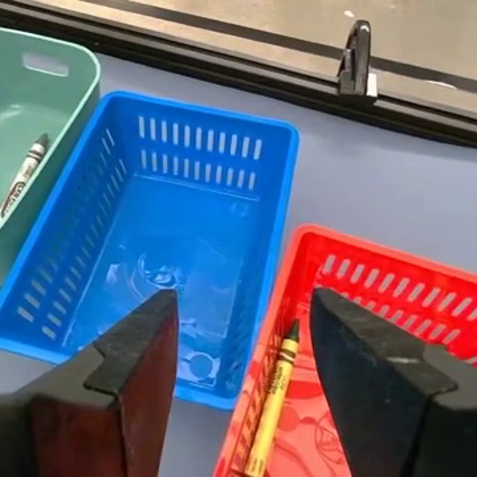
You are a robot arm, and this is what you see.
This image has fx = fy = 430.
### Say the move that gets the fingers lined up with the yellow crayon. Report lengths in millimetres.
The offset is 15 mm to the right and 101 mm down.

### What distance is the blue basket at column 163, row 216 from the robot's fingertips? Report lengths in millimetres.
About 167 mm from the blue basket at column 163, row 216.

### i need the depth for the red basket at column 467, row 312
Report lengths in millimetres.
I'd estimate 201 mm.

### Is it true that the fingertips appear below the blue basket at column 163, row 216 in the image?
Yes.

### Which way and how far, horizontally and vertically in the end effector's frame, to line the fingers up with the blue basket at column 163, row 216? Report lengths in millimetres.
In the gripper's own frame, pointing the fingers straight at the blue basket at column 163, row 216 calls for a shift of 39 mm to the left and 27 mm down.

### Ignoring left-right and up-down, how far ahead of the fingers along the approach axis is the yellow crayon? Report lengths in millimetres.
It's 57 mm.

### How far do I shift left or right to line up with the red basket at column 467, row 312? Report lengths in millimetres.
Around 111 mm to the right.

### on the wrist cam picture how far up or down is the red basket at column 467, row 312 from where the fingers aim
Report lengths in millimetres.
I'd say 48 mm down.

